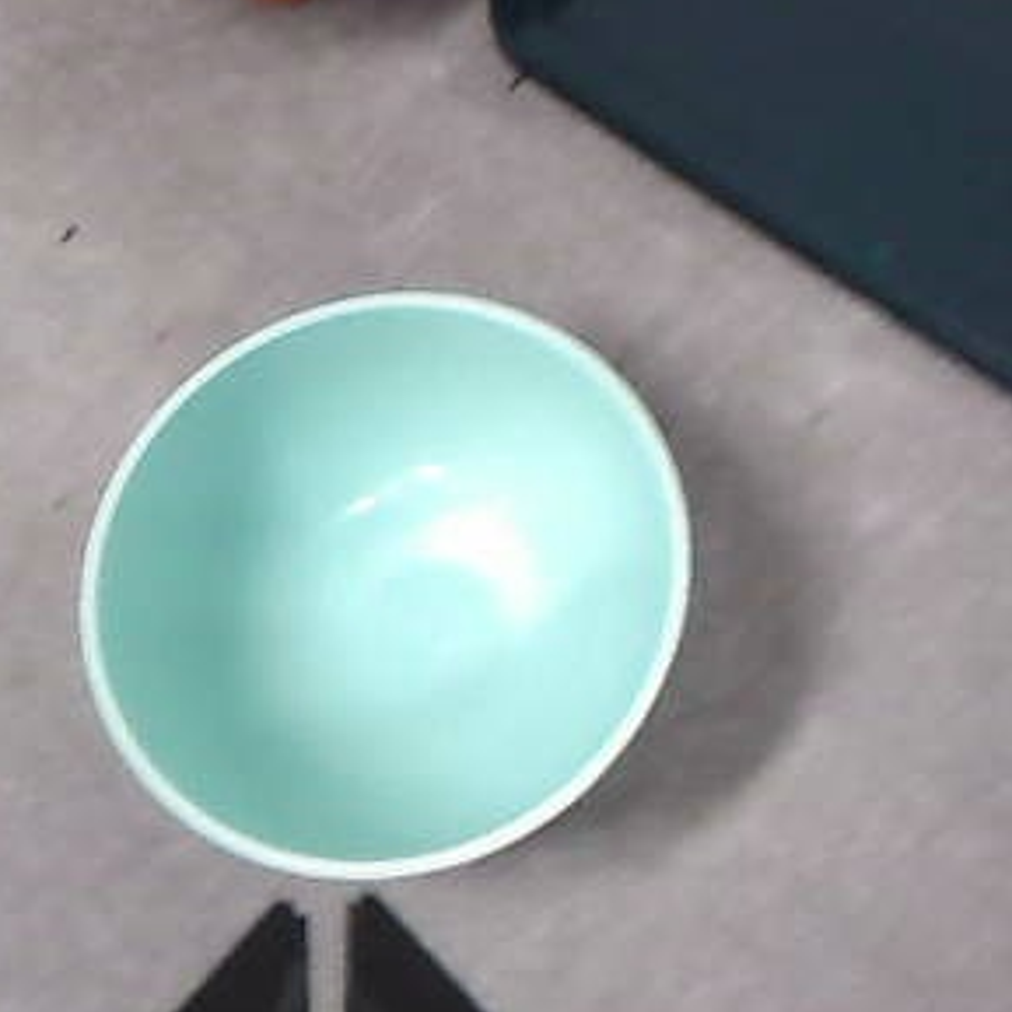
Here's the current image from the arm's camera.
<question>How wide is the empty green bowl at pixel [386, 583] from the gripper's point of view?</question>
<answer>12.0 centimeters</answer>
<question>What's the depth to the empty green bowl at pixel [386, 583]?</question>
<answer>35.9 centimeters</answer>
